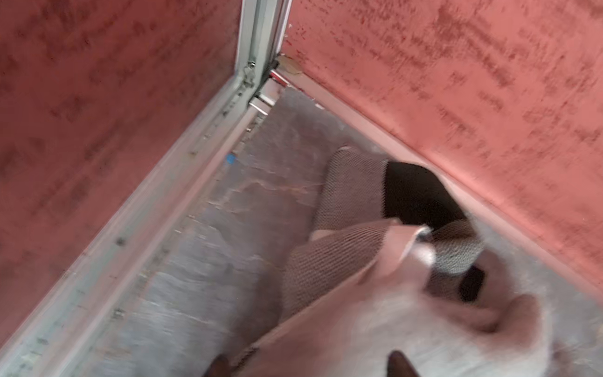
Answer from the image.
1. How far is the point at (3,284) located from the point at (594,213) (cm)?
47.9 cm
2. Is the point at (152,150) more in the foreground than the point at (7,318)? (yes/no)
no
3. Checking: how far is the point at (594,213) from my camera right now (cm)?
29.7 cm
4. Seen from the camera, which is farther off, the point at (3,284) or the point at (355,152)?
the point at (355,152)
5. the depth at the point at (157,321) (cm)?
22.8 cm
